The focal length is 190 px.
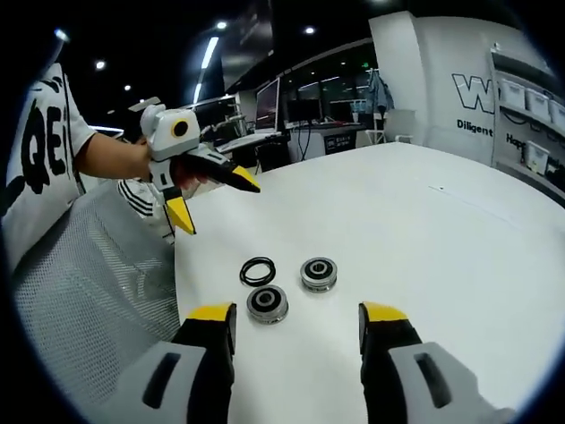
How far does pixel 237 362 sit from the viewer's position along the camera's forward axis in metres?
0.131

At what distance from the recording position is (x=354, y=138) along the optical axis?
6.681ft

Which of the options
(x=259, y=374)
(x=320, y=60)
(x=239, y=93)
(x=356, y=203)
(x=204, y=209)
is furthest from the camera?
(x=239, y=93)

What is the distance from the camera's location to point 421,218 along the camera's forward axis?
0.274 metres

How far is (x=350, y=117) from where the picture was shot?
7.551 ft

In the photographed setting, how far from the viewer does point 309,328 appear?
6.21 inches

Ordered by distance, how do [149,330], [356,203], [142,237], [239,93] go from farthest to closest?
1. [239,93]
2. [356,203]
3. [142,237]
4. [149,330]

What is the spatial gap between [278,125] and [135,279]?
69.5 cm

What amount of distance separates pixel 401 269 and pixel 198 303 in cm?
25.9

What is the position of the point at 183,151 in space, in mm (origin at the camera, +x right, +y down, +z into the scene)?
(-146, -89, 241)

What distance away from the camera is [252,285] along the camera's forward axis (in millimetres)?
219

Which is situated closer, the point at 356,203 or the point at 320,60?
the point at 356,203

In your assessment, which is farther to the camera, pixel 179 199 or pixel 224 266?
pixel 224 266

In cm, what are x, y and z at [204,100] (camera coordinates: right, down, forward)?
(-199.7, -282.1, 390.9)

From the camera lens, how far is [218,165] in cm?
25.4

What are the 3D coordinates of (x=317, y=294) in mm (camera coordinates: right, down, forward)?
(38, 92, 194)

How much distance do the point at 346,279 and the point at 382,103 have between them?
2.276 m

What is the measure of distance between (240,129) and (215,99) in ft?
4.848

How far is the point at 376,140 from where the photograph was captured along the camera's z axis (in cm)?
198.4

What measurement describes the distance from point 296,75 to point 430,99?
10.372 ft

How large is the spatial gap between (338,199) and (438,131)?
1081 mm

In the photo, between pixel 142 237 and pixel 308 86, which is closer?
pixel 142 237

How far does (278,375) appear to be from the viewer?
0.118 meters
